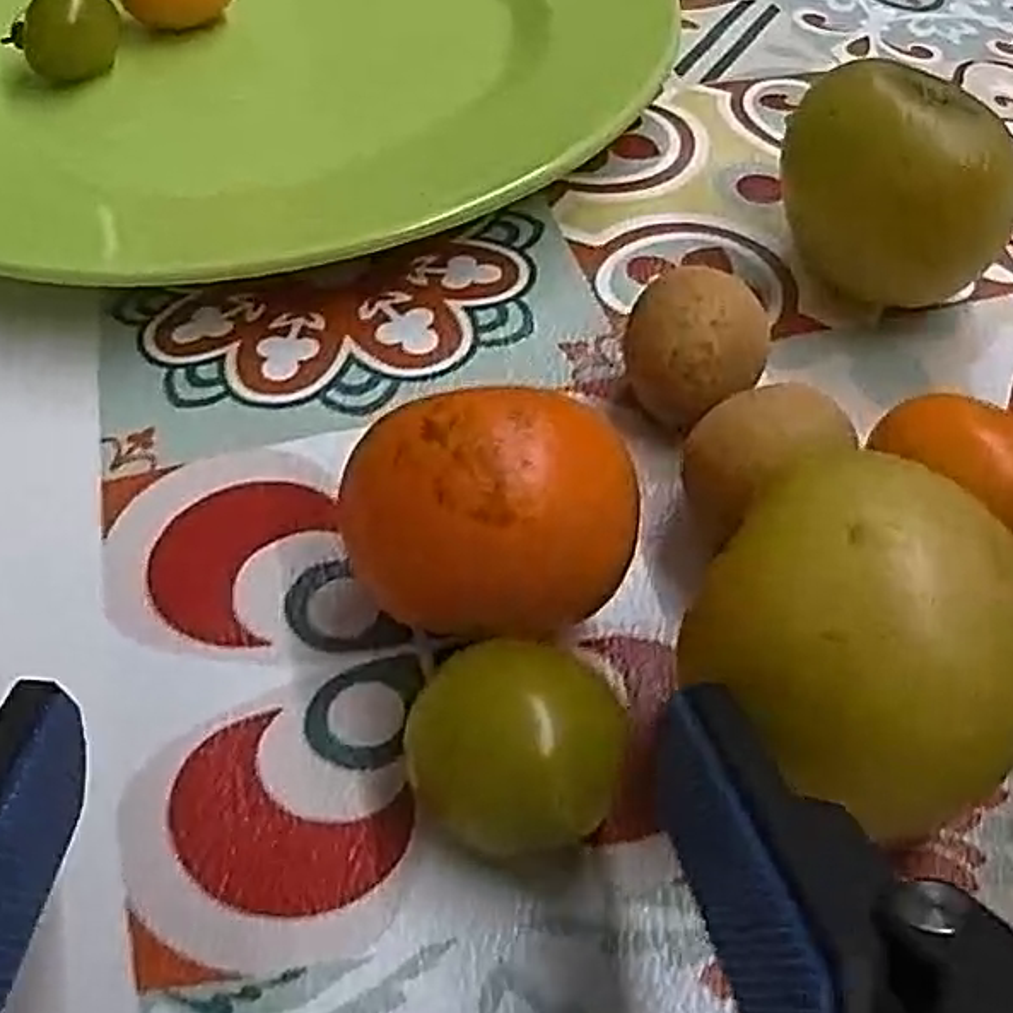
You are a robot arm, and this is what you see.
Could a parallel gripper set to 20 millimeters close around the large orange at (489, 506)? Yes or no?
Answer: no
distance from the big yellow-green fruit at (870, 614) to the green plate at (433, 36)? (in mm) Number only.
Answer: 208
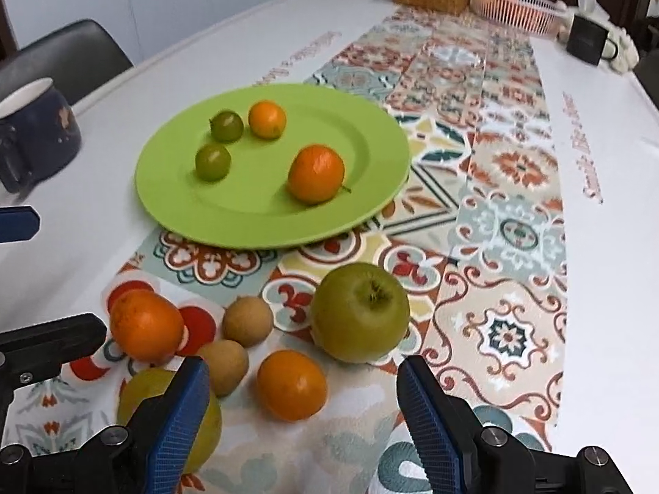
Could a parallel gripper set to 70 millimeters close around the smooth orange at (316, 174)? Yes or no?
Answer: yes
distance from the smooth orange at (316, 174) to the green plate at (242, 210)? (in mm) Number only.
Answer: 59
